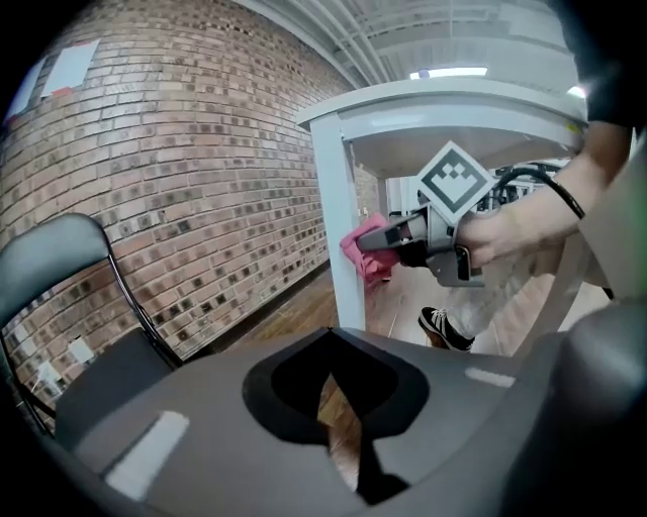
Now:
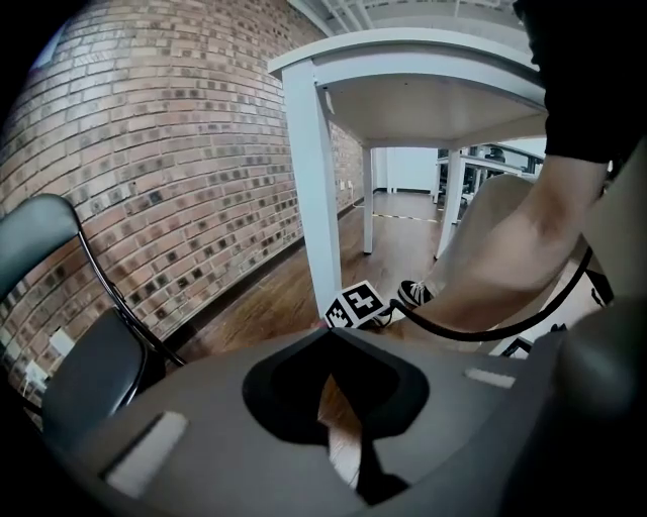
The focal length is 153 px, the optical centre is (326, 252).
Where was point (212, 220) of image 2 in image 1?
[237, 249]
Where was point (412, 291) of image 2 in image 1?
[433, 318]
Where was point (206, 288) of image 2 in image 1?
[229, 313]
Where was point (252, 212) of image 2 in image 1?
[274, 242]
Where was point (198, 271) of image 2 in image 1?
[222, 297]
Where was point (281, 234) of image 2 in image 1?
[301, 262]
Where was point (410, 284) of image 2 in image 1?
[431, 311]
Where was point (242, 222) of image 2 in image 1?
[265, 251]
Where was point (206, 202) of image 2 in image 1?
[232, 232]
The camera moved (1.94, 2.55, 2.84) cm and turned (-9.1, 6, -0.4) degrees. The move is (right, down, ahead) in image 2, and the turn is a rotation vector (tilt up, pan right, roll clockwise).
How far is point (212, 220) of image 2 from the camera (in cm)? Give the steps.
Match in image 1: (237, 249)
Lens distortion: too large to triangulate
Depth by eye ~ 61.7 cm
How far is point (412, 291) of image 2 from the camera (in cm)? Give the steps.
Match in image 1: (433, 318)
Lens distortion: too large to triangulate
Depth by eye ~ 59.0 cm
